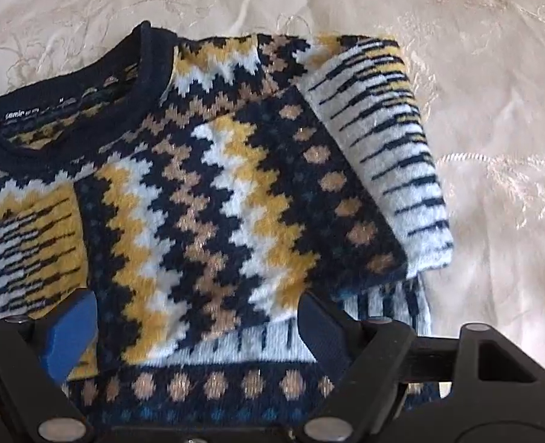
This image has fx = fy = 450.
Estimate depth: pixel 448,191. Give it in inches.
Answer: around 8.7 inches
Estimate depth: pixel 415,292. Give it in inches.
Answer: around 7.8 inches
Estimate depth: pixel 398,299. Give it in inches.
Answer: around 7.8 inches
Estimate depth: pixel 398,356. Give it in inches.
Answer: around 3.3 inches
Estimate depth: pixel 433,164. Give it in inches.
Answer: around 8.9 inches
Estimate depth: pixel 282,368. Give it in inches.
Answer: around 7.7 inches
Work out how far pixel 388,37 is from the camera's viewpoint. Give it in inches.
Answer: around 10.4 inches
